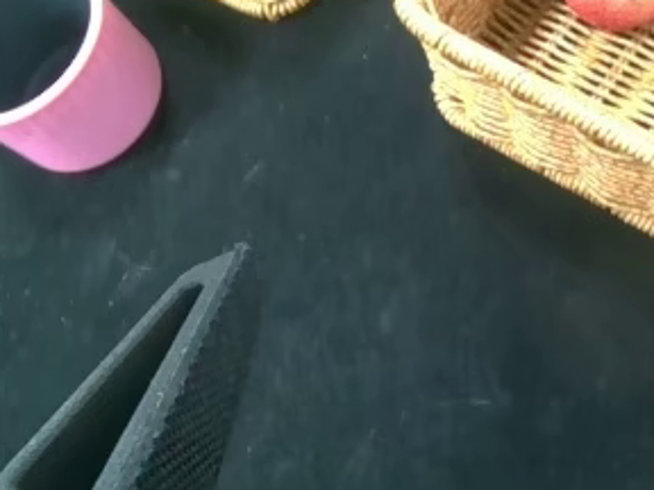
Camera-to-point (26,368) range? I need it in centimeters. Leave out the unit. 36.1
Let me know the depth of point (500,3). I need it in centimeters. Leave out the unit. 32.7
Estimate, in the real 3D scene, the distance from point (500,3) to point (496,10). I need it in centimeters. Leave out the unit. 0.4
Which of the two, point (496,10) or point (518,368), is further from the camera? point (496,10)
What's the z-distance of point (605,103) from the camera? I need it in centimeters. Leave out the unit. 29.9
Depth to point (464,137), please. I need it in centimeters. Leave out the unit. 32.4
